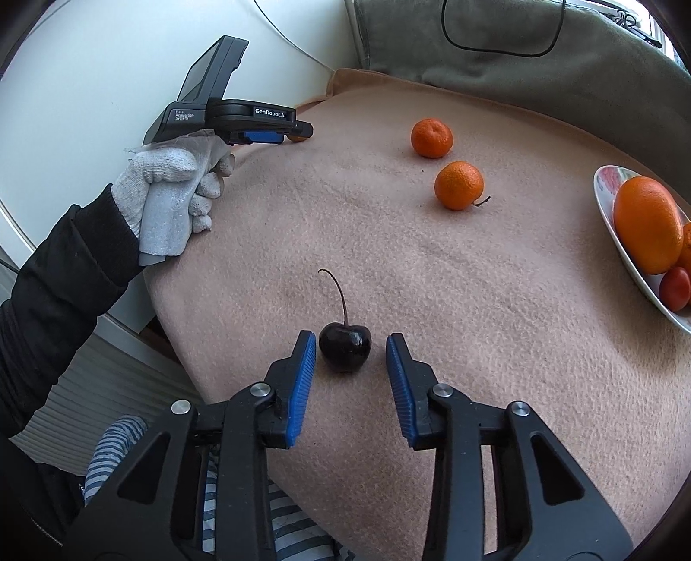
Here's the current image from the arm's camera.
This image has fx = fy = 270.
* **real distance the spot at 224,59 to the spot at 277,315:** 222 millimetres.
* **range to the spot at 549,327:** 112 millimetres.
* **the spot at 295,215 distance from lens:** 211 millimetres.
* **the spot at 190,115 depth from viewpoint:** 153 millimetres.
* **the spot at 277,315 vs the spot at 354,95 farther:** The spot at 354,95.
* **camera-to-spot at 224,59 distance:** 157 millimetres.
